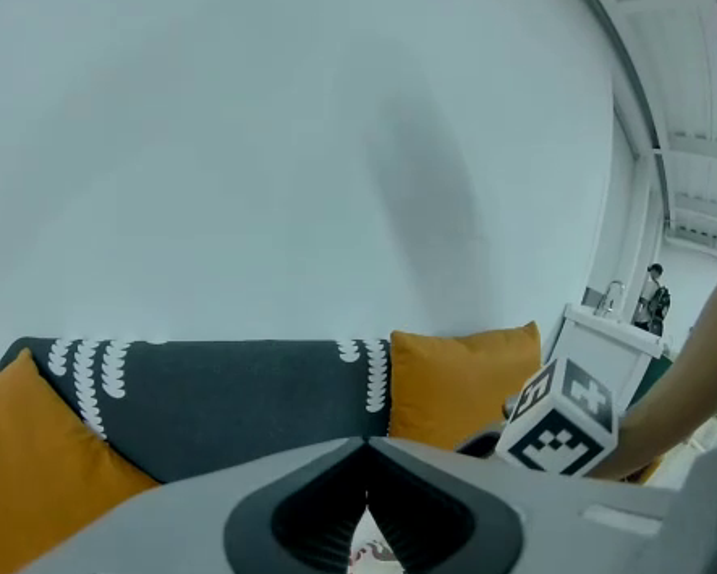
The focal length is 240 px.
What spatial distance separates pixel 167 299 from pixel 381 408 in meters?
0.502

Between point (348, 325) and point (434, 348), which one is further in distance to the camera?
point (348, 325)

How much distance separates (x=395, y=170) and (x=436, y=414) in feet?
1.757

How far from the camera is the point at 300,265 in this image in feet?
1.623

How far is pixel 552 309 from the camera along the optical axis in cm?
88.6

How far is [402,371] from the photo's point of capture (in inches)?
17.63

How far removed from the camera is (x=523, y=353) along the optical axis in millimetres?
518

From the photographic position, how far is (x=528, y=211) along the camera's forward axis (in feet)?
2.381

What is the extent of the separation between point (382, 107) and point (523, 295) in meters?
0.753

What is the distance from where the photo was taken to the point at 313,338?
20.54 inches

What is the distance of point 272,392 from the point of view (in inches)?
16.78

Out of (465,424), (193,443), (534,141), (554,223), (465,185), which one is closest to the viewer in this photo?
(193,443)

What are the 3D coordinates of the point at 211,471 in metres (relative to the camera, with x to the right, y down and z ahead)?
(-0.307, 0.359, 0.369)

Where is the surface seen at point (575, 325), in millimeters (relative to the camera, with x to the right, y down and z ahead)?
(998, 148, 879)

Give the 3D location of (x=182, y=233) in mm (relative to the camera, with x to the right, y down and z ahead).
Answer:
(-318, -105, 397)

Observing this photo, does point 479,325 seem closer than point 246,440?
No

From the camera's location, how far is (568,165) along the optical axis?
79.5 cm

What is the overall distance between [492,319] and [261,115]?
82.9 cm

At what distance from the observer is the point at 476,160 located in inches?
23.97

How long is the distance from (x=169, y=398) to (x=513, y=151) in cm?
108.2

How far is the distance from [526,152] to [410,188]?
508 mm

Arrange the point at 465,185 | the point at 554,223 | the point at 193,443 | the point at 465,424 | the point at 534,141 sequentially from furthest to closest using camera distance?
the point at 554,223, the point at 534,141, the point at 465,185, the point at 465,424, the point at 193,443

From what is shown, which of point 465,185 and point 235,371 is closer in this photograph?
point 235,371
